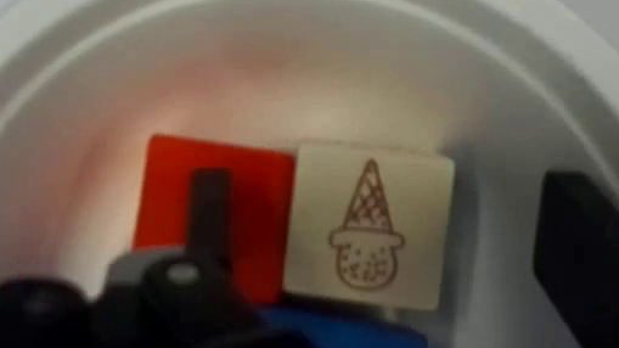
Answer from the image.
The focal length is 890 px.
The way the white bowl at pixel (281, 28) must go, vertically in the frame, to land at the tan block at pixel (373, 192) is down.
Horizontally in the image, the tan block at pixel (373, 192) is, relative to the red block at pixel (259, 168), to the right.
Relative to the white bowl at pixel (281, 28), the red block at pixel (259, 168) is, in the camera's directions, 0.004 metres to the left, 0.029 metres down and 0.004 metres forward.
